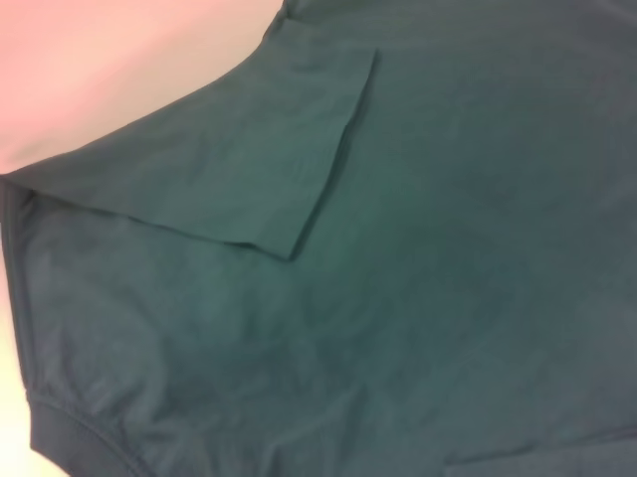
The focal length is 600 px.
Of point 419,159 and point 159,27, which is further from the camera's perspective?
point 159,27

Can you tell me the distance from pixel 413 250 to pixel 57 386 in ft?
0.665

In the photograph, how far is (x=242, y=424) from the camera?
0.971 ft

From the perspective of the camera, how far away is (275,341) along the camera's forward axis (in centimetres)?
31.6

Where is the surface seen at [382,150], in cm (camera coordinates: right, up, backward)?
(3.7, 5.7, -38.3)

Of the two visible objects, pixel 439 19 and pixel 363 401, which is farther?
pixel 439 19

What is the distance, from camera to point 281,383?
0.998 feet

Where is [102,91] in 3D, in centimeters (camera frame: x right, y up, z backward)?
(-16.8, 11.2, -45.8)

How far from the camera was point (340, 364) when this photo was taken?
1.000 feet

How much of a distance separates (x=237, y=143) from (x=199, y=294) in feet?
0.379

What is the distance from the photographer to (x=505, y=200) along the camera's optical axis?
1.145ft

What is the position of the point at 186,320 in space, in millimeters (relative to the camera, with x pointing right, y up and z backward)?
(-75, -44, -329)

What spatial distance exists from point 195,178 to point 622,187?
25.6cm

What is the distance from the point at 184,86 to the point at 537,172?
0.258 m

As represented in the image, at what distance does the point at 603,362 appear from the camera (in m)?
0.290

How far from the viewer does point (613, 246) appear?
32.3 cm

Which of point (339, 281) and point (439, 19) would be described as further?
point (439, 19)

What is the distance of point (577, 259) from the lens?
0.322 m

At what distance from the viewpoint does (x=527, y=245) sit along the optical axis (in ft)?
1.083

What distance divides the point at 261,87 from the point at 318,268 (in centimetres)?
16.2

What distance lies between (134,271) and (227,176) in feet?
0.274
